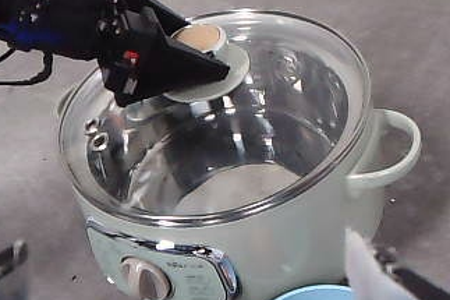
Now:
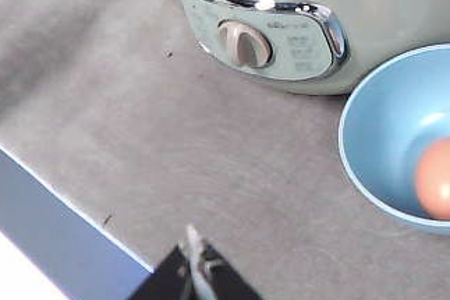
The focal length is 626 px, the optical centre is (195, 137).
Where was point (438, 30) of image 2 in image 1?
[318, 270]
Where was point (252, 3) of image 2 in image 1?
[153, 244]
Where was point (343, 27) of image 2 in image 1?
[235, 267]
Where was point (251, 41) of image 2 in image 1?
[152, 277]
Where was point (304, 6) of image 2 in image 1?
[200, 249]
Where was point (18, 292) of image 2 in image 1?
out of view
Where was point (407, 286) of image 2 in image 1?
out of view
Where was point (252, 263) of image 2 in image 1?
out of view
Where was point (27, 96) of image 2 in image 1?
out of view
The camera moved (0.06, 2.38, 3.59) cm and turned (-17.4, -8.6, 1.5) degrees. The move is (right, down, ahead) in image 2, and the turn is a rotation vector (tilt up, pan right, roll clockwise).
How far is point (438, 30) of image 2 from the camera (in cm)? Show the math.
Same point in image 1: (318, 270)
Lens distortion: small
Corrected for the turn = (318, 270) rotated by (17.4, 8.6, -1.5) degrees = (418, 74)
Shift in y = 74 - 30 = 44 px
Pixels from centre = 74 - 137 = -63 px
Depth = (focal length · move down - pixels from centre · move ahead) / shift = (626 · 2.38 - (-63) · 3.59) / 44 = (1489.88 - (-226.17)) / 44 = 1716.05 / 44 = 39.0 cm
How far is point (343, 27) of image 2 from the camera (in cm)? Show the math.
Same point in image 1: (235, 267)
Lens distortion: small
Corrected for the turn = (235, 267) rotated by (17.4, 8.6, -1.5) degrees = (331, 73)
Shift in y = 73 - 27 = 46 px
Pixels from centre = 73 - 137 = -64 px
Depth = (focal length · move down - pixels from centre · move ahead) / shift = (626 · 2.38 - (-64) · 3.59) / 46 = (1489.88 - (-229.76)) / 46 = 1719.64 / 46 = 37.4 cm
